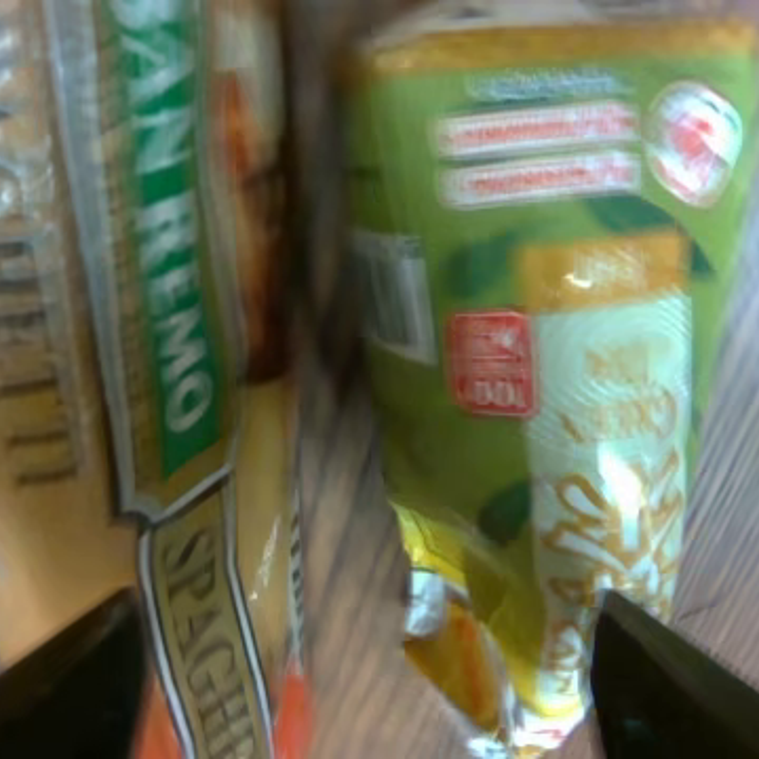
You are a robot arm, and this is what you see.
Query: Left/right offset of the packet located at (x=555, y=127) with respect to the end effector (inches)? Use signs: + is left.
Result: -1.0
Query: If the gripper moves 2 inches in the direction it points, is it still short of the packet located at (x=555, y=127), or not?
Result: no
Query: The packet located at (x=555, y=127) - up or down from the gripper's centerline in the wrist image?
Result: up
